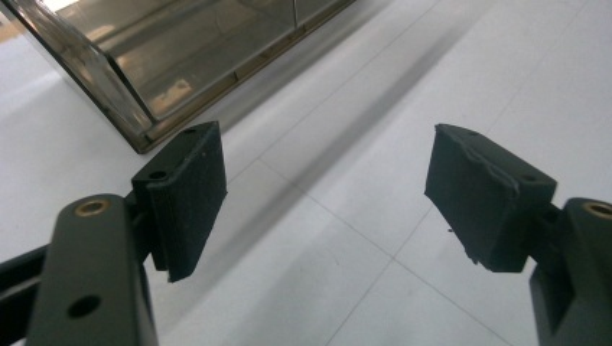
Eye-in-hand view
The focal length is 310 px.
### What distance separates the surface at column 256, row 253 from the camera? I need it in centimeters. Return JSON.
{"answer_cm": 14.9}

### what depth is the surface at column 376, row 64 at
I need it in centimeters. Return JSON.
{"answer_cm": 21.9}

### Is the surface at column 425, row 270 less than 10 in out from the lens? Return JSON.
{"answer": true}

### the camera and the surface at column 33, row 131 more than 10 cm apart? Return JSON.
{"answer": true}

